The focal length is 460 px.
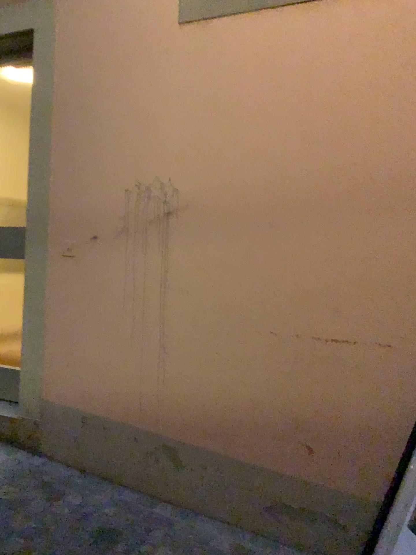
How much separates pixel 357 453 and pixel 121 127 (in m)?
1.92

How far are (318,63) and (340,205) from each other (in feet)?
2.10

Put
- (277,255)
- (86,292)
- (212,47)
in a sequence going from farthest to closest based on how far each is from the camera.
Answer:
1. (86,292)
2. (212,47)
3. (277,255)

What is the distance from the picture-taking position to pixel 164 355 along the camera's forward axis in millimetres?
2305

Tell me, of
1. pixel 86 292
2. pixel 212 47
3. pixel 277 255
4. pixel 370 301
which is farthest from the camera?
pixel 86 292

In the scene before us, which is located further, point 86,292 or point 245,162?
point 86,292

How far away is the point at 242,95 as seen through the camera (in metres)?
2.15

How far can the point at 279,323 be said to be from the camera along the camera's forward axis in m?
2.08

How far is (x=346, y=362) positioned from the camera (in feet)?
6.44

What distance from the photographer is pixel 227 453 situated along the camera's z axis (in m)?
2.18

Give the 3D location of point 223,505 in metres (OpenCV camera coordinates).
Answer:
(0.08, 1.10, 2.19)

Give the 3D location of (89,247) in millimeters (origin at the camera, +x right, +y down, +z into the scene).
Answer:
(-639, -131, 2496)

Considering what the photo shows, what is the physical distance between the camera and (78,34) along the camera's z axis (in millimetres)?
2559

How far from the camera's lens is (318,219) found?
2014 mm

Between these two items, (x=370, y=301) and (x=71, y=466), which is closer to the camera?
(x=370, y=301)

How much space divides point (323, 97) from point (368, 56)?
237mm

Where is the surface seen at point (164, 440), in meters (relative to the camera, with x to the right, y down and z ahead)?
(-0.21, 0.84, 2.31)

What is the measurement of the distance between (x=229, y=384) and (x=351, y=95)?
1387 mm

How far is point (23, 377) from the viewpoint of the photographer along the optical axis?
261cm

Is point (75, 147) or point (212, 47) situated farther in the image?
point (75, 147)

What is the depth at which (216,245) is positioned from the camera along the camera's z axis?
7.20ft

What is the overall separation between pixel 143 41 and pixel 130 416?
1.94m

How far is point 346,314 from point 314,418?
479 mm
